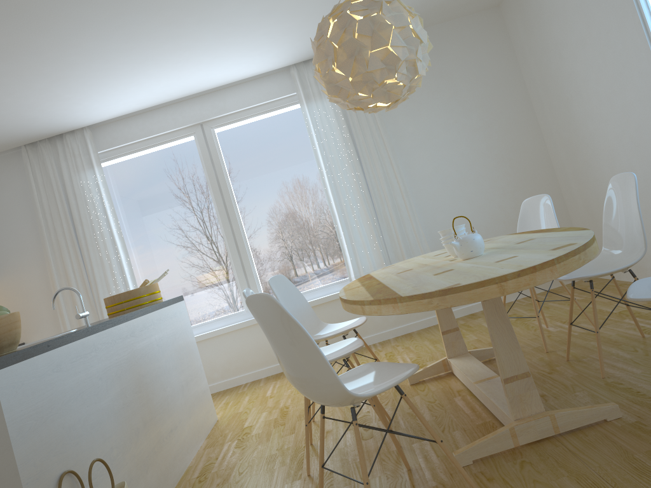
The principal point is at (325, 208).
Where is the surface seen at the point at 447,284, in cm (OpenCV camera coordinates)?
(44, 27, 202)

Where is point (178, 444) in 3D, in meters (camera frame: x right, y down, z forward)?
(-0.84, 1.35, 3.21)

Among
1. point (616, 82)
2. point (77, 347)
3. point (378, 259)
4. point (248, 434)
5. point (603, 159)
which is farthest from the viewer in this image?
point (378, 259)

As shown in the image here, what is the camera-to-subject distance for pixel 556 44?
455 cm

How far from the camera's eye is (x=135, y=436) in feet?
8.82

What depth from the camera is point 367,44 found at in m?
2.74

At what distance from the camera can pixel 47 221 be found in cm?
521

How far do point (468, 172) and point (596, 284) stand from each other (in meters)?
1.47

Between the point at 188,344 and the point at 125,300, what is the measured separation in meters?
0.55

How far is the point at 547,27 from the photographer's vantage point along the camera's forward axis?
461cm

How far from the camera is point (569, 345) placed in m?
3.07

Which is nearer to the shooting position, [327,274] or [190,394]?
[190,394]

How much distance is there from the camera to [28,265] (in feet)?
17.2

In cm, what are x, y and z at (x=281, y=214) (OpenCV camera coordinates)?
(-42, 6, 536)

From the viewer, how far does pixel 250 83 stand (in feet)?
17.6

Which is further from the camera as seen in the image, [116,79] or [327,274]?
[327,274]

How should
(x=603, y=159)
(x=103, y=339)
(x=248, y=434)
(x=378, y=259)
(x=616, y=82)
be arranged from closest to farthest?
(x=103, y=339)
(x=248, y=434)
(x=616, y=82)
(x=603, y=159)
(x=378, y=259)

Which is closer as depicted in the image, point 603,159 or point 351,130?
point 603,159

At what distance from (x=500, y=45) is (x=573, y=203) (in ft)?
5.38

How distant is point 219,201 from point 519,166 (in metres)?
2.86

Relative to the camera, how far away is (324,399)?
75.8 inches

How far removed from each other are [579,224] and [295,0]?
320 centimetres

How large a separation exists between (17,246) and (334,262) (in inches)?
117
